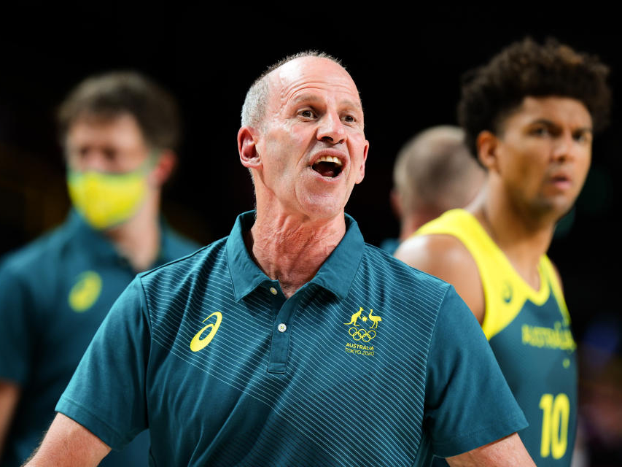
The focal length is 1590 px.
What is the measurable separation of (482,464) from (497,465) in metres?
0.04

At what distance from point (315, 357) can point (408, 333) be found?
0.23 meters

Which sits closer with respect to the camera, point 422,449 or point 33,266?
point 422,449

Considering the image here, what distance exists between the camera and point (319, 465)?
3.59m

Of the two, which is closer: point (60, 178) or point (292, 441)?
point (292, 441)

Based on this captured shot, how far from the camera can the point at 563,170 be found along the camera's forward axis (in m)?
5.63

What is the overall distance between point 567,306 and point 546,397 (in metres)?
22.5

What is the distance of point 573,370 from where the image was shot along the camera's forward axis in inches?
228

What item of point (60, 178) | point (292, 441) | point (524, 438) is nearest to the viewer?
point (292, 441)

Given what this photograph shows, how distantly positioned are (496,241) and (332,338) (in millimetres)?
2171

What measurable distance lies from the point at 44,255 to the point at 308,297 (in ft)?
12.3

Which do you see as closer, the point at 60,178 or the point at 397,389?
the point at 397,389

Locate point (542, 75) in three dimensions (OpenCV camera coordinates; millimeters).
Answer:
(856, -584, 5893)

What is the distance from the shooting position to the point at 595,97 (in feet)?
19.8

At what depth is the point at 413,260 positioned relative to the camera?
5381 millimetres

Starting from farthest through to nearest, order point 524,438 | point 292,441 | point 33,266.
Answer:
point 33,266 > point 524,438 > point 292,441

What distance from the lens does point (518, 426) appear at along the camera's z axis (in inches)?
144

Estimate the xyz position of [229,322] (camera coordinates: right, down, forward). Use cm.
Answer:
(-20, 22, 386)

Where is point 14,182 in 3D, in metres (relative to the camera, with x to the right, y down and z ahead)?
(-3.38, -0.58, 18.23)

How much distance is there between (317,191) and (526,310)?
1.84m

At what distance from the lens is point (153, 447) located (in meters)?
3.88

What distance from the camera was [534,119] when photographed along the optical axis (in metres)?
5.76

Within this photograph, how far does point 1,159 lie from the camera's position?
18.2 m
